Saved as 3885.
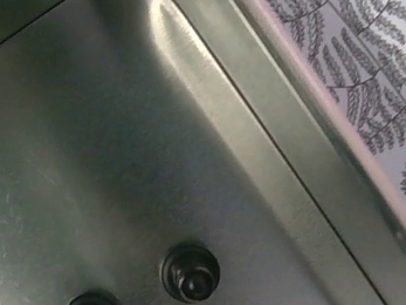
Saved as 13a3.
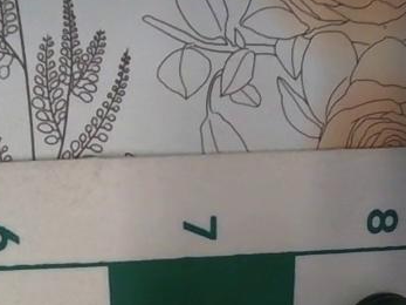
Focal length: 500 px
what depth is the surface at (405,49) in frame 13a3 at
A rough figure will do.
10 cm
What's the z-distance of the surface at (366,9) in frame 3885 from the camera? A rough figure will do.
15 cm
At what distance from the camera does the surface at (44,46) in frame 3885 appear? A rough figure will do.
14 cm
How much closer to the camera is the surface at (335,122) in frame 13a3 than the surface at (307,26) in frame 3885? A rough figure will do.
5 cm
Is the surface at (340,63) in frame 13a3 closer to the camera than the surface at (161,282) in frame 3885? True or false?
true
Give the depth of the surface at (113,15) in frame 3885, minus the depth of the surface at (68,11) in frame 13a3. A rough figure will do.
5 cm
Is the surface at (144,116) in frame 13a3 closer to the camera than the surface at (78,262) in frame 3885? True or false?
true
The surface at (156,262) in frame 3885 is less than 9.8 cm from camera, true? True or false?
false
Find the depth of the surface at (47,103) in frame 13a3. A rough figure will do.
9 cm
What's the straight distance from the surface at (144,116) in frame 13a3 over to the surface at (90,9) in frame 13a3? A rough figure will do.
2 cm
